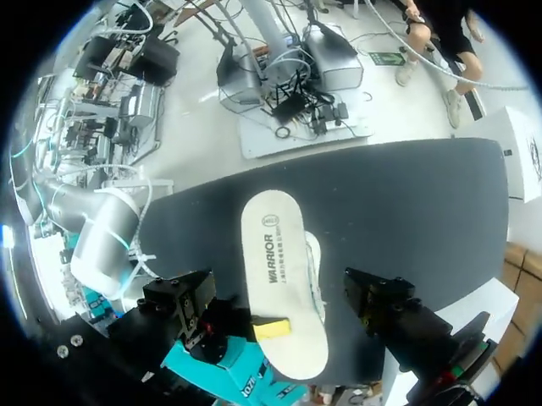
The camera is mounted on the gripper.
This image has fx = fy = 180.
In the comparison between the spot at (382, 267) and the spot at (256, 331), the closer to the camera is the spot at (256, 331).
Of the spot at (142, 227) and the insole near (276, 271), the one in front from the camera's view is the insole near (276, 271).
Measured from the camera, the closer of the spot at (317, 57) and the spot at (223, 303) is the spot at (223, 303).
